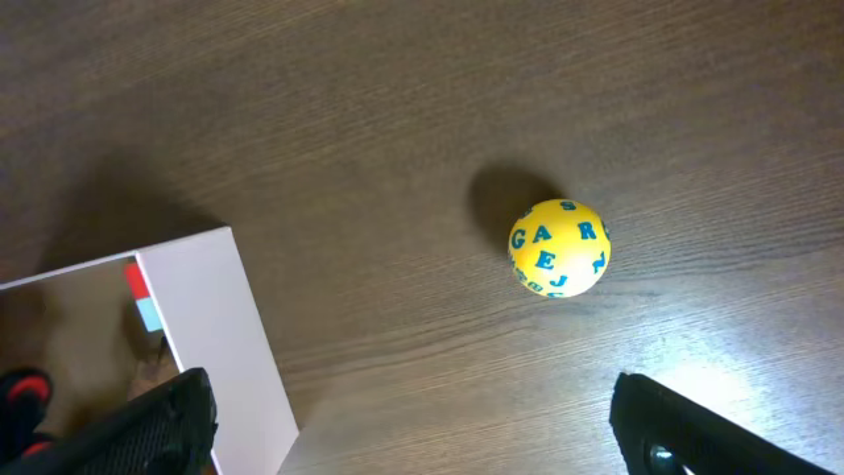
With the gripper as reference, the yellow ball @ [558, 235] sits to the right.
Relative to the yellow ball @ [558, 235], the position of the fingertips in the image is lower.
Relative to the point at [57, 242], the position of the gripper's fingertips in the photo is lower.
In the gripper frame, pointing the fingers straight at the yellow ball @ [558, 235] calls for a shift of 8.5 cm to the right and 3.8 cm down.
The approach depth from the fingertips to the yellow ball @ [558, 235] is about 16.8 cm.
